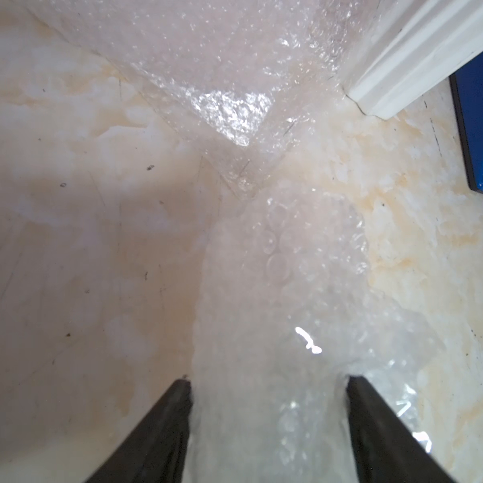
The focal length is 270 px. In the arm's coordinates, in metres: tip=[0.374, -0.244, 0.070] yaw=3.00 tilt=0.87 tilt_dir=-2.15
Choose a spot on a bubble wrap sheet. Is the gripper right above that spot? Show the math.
Bubble wrap sheet: at (237, 62)
Spot straight below the gripper: (218, 369)
Offset right in the image ≈ -0.007 m (measured parallel to the ground, though from here the point appears right of the landing spot)
Offset up in the image ≈ 0.158 m
Image right, in the arm's axes = (cos(yaw), sin(yaw)) = (cos(3.00), sin(3.00)) = (-0.990, 0.141)
Image up, in the arm's axes = (-sin(yaw), cos(yaw)) = (-0.141, -0.990)
Move = offset right × image right + offset up × image up = -0.007 × (-0.990, 0.141) + 0.158 × (-0.141, -0.990) = (-0.015, -0.157) m
New position = tip + move = (0.374, -0.244) + (-0.015, -0.157) = (0.359, -0.401) m
Length of the move = √((-0.015)² + (-0.157)²) = 0.158 m
Lined up (within 0.02 m)? 0.158 ≥ 0.02, so no
